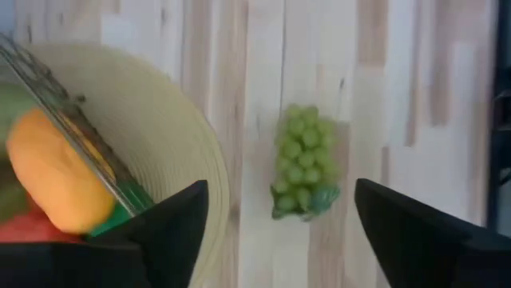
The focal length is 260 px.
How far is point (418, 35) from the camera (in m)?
0.339
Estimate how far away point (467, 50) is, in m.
0.343
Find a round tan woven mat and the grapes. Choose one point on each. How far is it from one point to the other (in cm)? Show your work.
Round tan woven mat: pixel (172, 127), depth ≈ 32.2 cm
Grapes: pixel (302, 170), depth ≈ 31.2 cm
Gap in the image plane ≈ 16.8 cm
Depth gap = 32.2 - 31.2 = 1.0 cm
Straight-line distance = √(gap in the image plane² + depth gap²) = √(16.8² + 1.0²) = 16.8 cm
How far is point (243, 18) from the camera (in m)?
0.325
